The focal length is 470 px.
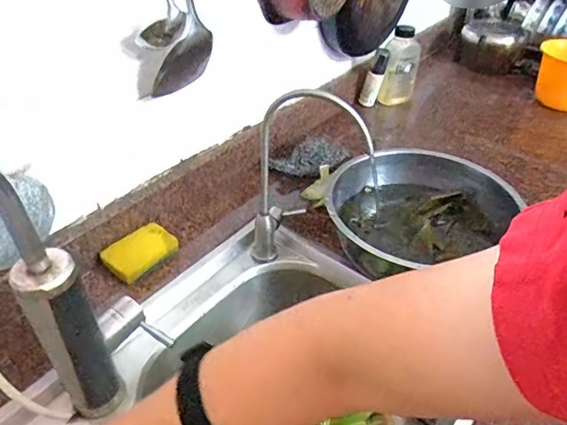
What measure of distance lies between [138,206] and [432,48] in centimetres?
85.0

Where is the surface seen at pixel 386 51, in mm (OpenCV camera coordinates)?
(209, -328, 949)

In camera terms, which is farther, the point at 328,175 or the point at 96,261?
the point at 328,175

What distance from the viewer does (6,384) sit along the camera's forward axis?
17.77 inches

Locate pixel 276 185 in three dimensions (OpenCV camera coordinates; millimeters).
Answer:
(-11, -46, 786)

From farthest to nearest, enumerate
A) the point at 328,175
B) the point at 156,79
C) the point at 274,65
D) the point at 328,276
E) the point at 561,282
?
the point at 274,65 → the point at 328,175 → the point at 328,276 → the point at 156,79 → the point at 561,282

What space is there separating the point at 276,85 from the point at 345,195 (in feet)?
1.478

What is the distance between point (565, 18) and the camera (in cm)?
115.6

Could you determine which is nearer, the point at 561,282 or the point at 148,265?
the point at 561,282

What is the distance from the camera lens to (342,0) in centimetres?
73.1

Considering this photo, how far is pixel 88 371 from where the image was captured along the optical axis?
1.503 ft

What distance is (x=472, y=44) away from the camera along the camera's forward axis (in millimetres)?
1146

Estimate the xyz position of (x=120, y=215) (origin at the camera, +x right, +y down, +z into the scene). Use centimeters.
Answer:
(-22.7, 0.4, 64.8)

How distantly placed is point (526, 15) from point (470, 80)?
236 millimetres

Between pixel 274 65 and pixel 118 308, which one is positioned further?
pixel 274 65

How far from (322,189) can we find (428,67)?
59.7 centimetres

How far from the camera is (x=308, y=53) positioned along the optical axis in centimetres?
95.4

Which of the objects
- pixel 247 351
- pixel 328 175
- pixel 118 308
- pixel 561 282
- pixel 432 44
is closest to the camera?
pixel 561 282

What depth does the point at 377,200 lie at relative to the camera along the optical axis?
2.356 ft

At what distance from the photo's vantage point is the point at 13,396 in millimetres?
456

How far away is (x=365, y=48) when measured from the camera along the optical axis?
36.18 inches

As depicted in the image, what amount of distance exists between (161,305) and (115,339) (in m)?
0.130

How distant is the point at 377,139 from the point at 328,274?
0.471m
